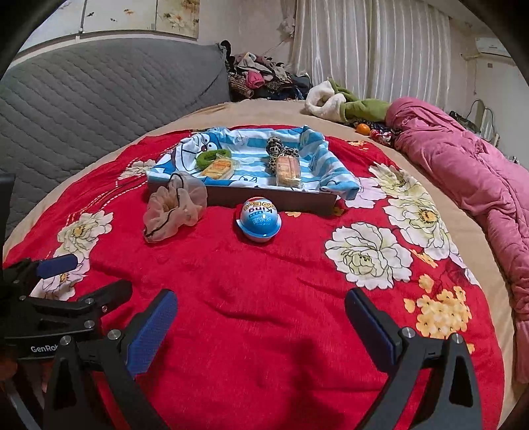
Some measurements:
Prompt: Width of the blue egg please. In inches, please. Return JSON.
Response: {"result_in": 1.9}

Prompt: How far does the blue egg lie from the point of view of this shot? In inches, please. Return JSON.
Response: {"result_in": 8.6}

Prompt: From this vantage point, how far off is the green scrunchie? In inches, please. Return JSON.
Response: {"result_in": 16.1}

